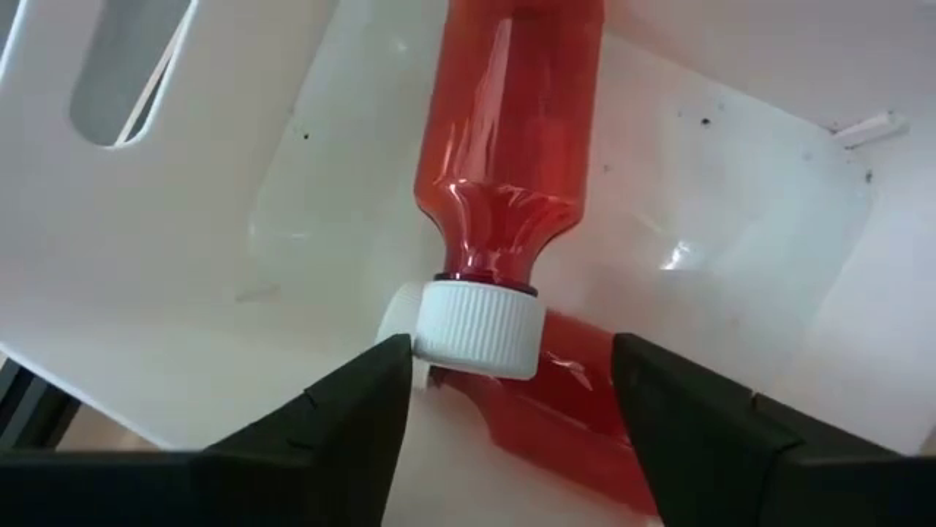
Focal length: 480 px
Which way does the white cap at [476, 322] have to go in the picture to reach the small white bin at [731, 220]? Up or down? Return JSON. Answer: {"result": "up"}
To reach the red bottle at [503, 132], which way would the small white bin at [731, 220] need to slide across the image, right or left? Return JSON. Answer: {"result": "left"}
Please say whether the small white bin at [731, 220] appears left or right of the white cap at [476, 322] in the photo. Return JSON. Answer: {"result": "right"}
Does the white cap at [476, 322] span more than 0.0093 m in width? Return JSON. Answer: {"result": true}
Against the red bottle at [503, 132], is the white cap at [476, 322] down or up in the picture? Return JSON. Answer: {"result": "down"}
